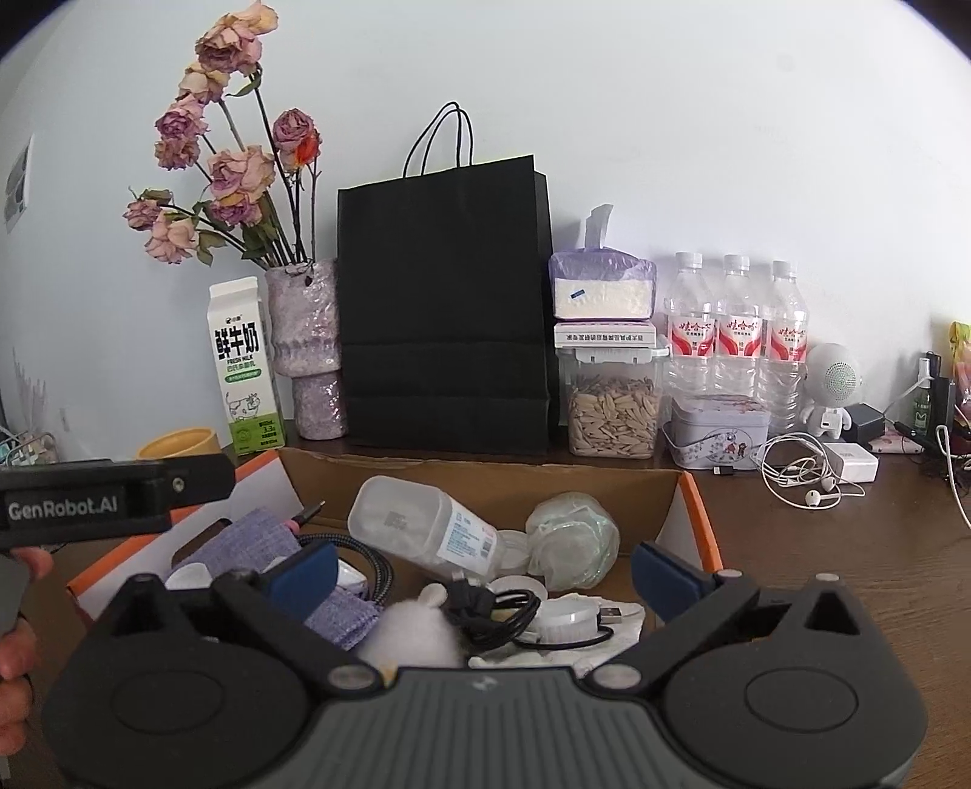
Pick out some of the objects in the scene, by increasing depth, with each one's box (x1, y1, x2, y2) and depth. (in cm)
1. clear plastic container: [528, 596, 600, 645]; 19.4 cm
2. black coiled cable: [442, 580, 541, 653]; 21.2 cm
3. purple cloth: [173, 508, 381, 650]; 23.1 cm
4. black coiled cable: [297, 532, 394, 604]; 23.3 cm
5. clear plastic container: [348, 476, 504, 582]; 23.4 cm
6. cardboard box: [69, 449, 722, 618]; 28.9 cm
7. clear plastic container: [498, 530, 530, 577]; 29.6 cm
8. white earphones: [805, 476, 865, 509]; 33.8 cm
9. clear plastic bottle: [757, 260, 809, 435]; 43.9 cm
10. clear plastic bottle: [714, 254, 763, 397]; 45.8 cm
11. clear plastic container: [558, 340, 669, 459]; 45.8 cm
12. clear plastic bottle: [664, 252, 716, 394]; 48.0 cm
13. black paper bag: [337, 157, 558, 453]; 48.3 cm
14. milk carton: [208, 277, 285, 455]; 51.0 cm

